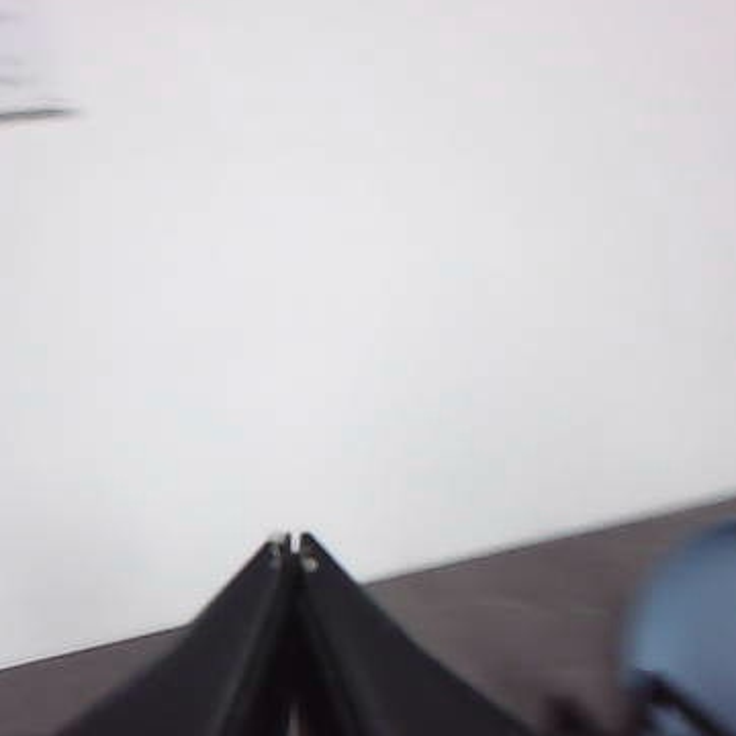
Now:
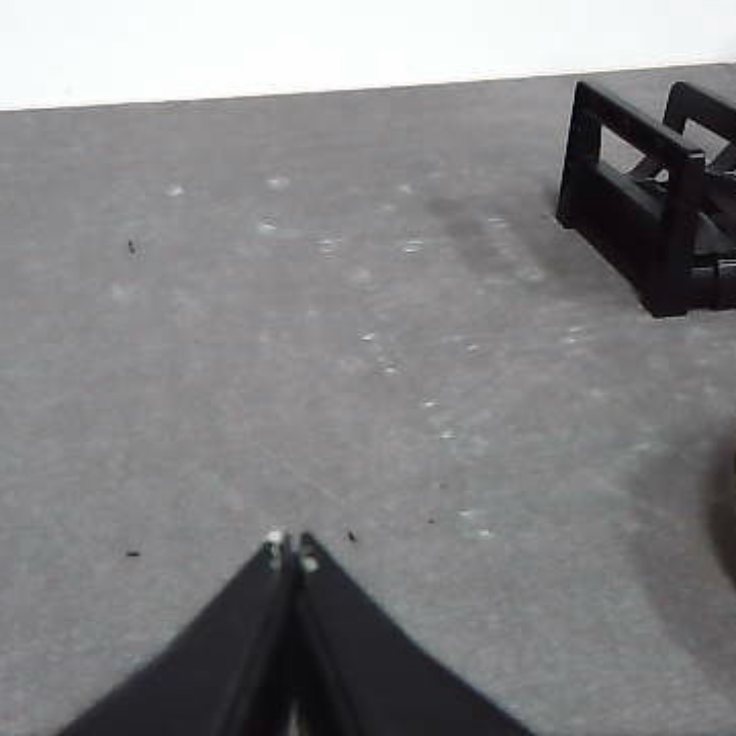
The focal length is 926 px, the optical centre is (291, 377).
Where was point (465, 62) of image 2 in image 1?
hidden
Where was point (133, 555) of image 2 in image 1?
out of view
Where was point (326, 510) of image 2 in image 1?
out of view
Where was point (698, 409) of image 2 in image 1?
out of view
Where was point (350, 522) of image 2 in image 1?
out of view
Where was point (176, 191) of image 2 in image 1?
out of view
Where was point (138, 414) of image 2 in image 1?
out of view
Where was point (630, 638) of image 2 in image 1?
out of view
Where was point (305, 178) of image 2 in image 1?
out of view
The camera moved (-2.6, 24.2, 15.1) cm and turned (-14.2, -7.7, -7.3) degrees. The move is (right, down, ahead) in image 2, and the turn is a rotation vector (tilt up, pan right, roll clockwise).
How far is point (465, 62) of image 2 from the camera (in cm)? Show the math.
Match in image 1: hidden, so can't triangulate
Depth ≈ 76.8 cm
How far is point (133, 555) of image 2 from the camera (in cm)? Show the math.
Match in image 1: out of view, so can't triangulate
Depth ≈ 30.9 cm
